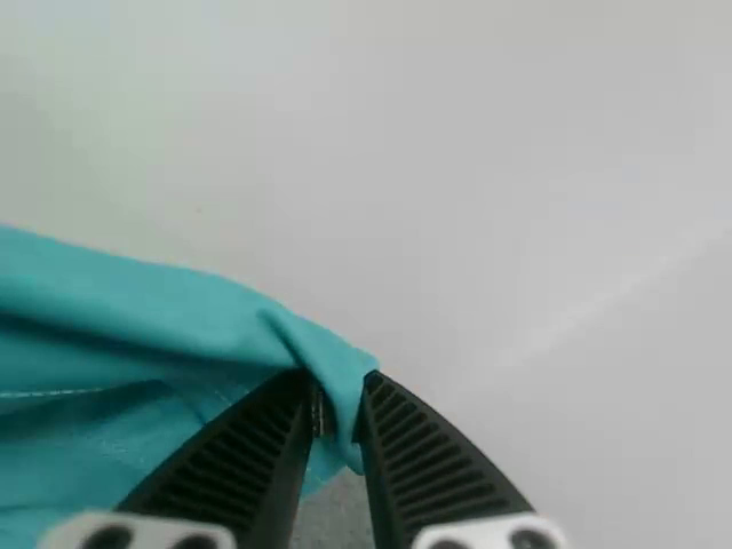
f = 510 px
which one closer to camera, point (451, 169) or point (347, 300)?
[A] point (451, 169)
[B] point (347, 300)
[A]

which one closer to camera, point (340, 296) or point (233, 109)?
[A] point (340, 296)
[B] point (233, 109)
[B]

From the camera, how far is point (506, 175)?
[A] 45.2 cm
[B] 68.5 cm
[A]

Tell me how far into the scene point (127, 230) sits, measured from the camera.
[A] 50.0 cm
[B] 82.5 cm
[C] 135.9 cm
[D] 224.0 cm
[A]

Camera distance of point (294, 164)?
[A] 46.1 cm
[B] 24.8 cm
[A]

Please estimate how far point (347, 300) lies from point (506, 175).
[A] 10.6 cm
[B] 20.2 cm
[B]

